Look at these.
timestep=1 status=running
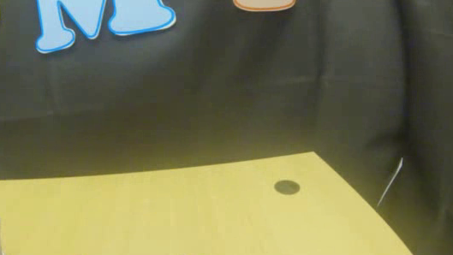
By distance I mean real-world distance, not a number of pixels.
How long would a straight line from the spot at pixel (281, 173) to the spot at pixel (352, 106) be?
About 270 millimetres
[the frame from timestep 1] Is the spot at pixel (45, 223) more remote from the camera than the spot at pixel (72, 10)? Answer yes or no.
No
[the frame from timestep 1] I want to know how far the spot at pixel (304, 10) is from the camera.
About 567 millimetres
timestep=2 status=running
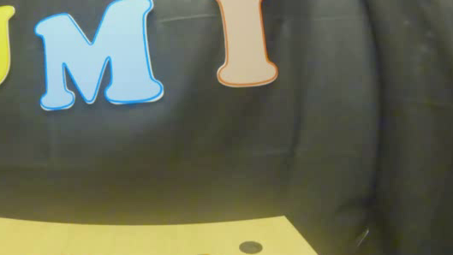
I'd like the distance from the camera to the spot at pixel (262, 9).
About 636 millimetres
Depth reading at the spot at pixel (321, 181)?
About 701 millimetres
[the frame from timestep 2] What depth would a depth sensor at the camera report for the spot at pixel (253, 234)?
About 641 millimetres
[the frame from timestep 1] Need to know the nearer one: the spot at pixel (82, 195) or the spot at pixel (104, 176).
The spot at pixel (82, 195)
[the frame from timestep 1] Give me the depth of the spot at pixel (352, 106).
About 657 millimetres
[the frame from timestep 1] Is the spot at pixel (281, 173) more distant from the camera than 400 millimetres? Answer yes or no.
Yes
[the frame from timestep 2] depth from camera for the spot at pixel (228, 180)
About 686 millimetres
